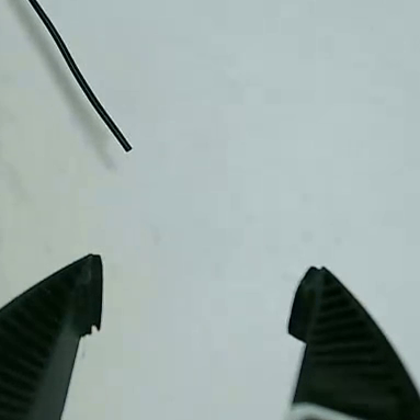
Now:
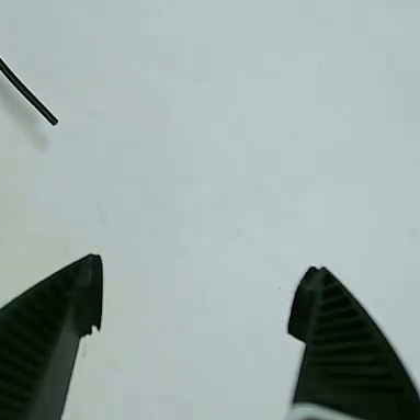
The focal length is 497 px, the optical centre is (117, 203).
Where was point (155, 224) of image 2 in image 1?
[205, 259]
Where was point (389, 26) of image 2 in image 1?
out of view
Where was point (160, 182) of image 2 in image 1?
[216, 219]
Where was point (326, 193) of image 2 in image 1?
[374, 253]
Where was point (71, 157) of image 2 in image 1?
[135, 183]
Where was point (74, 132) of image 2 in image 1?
[141, 159]
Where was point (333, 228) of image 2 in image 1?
[376, 288]
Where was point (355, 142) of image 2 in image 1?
[409, 207]
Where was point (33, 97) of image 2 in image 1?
[109, 120]
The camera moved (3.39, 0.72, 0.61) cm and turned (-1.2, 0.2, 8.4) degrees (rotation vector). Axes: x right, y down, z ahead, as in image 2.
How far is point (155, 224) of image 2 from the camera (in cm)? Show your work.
Match in image 1: (205, 259)
Lens distortion: small
With the camera's turn undone = (205, 259) rotated by (1.2, -0.2, -8.4) degrees = (210, 235)
Disparity in x = 210 − 155 = 55 px
Pixels from centre = 210 − 117 = 93 px
Depth = (focal length × move right − pixels from centre × move ahead) / disparity = (497 × 3.39 − 93 × 0.61) / 55 = (1684.83 − 56.73) / 55 = 1628.1 / 55 = 29.6 cm
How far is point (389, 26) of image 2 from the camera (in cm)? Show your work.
Match in image 1: out of view, so can't triangulate
Depth ≈ 31.8 cm
